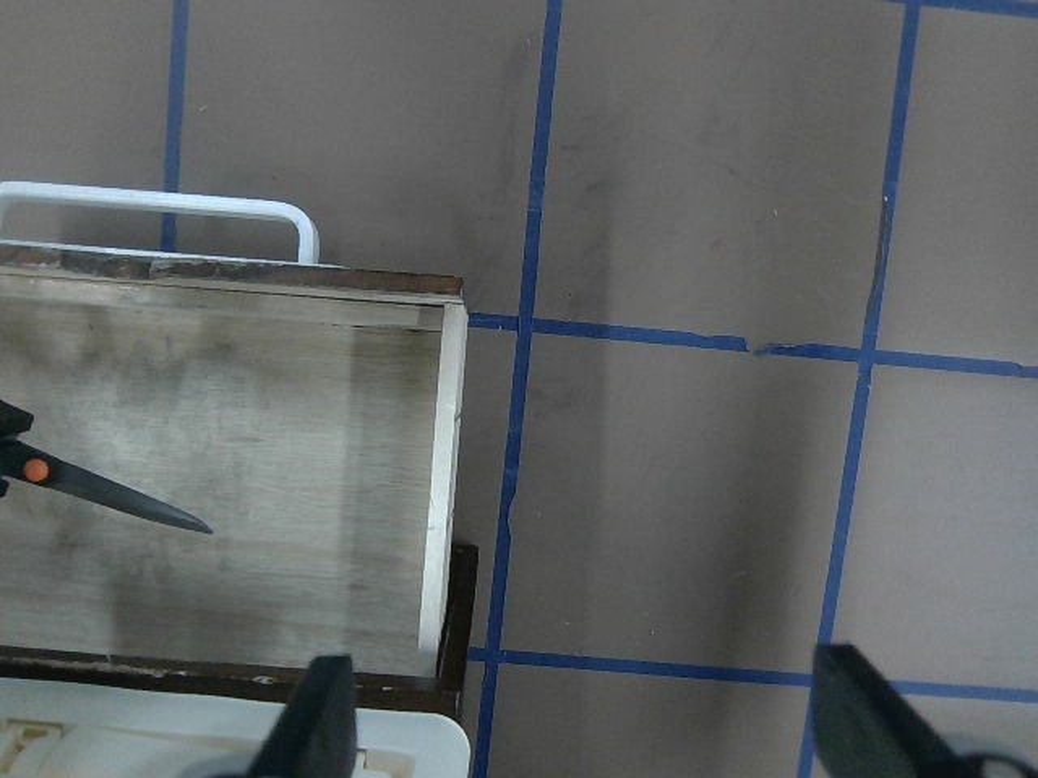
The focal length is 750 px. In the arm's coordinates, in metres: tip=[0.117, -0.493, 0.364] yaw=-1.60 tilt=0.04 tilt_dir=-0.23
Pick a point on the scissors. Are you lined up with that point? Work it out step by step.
Scissors: pixel (23, 462)
Spot straight below the gripper: (538, 442)
Offset right in the image ≈ -0.227 m
Offset up in the image ≈ 0.020 m, ignoring height (the point only appears below the landing spot because of the viewpoint)
Image right, in the arm's axes = (cos(yaw), sin(yaw)) = (cos(-1.60), sin(-1.60)) = (-0.029, -1.000)
Image up, in the arm's axes = (-sin(yaw), cos(yaw)) = (1.000, -0.029)
Move = offset right × image right + offset up × image up = -0.227 × (-0.029, -1.000) + 0.020 × (1.000, -0.029) = (0.027, 0.226) m
Target = tip + move = (0.117, -0.493) + (0.027, 0.226) = (0.144, -0.267) m
Length of the move = √(0.027² + 0.226²) = 0.228 m
Lined up (within 0.02 m)? 0.228 ≥ 0.02, so no
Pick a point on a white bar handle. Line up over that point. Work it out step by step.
White bar handle: pixel (12, 190)
Spot straight below the gripper: (538, 442)
Offset right in the image ≈ -0.260 m
Offset up in the image ≈ 0.148 m
Image right, in the arm's axes = (cos(yaw), sin(yaw)) = (cos(-1.60), sin(-1.60)) = (-0.029, -1.000)
Image up, in the arm's axes = (-sin(yaw), cos(yaw)) = (1.000, -0.029)
Move = offset right × image right + offset up × image up = -0.260 × (-0.029, -1.000) + 0.148 × (1.000, -0.029) = (0.156, 0.256) m
Target = tip + move = (0.117, -0.493) + (0.156, 0.256) = (0.273, -0.237) m
Length of the move = √(0.156² + 0.256²) = 0.300 m
Lined up already (within 0.02 m)? 0.300 ≥ 0.02, so no
